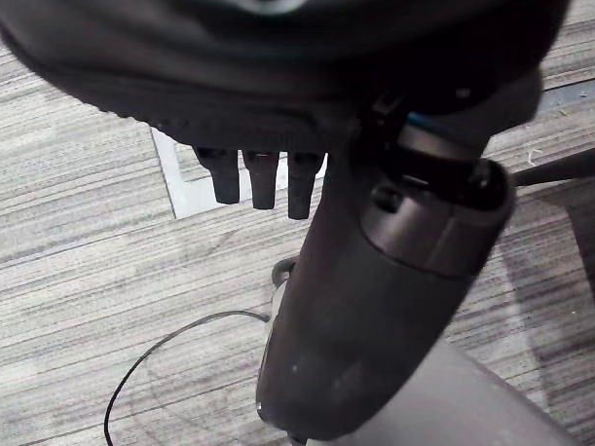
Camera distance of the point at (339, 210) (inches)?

Roughly 2.6 inches from the viewpoint.

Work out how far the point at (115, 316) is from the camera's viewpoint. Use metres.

Close to 0.554 metres.

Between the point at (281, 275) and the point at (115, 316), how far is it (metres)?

That's roughly 0.323 metres.

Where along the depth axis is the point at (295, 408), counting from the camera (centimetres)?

It's roughly 10.4 centimetres from the lens.

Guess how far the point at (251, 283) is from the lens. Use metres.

Roughly 0.564 metres from the viewpoint.

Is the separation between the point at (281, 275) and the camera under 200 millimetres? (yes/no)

No.

